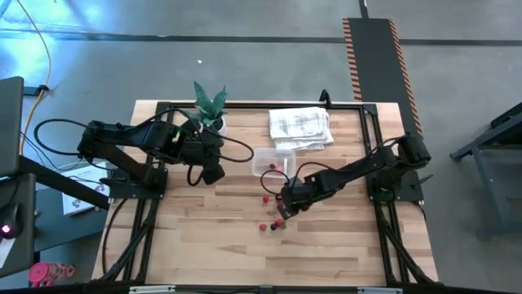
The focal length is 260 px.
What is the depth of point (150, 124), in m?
0.574
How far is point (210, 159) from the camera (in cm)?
59.3
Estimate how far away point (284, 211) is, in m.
0.852
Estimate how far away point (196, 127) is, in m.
0.725
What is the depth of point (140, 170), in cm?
88.3
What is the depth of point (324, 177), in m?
0.753
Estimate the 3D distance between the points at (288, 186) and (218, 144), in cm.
25.4
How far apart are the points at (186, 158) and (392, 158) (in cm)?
50.9
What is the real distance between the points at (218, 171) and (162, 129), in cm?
19.6
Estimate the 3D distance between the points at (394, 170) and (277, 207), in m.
0.389
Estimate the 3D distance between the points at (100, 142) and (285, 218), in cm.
57.3
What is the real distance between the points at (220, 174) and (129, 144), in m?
0.233
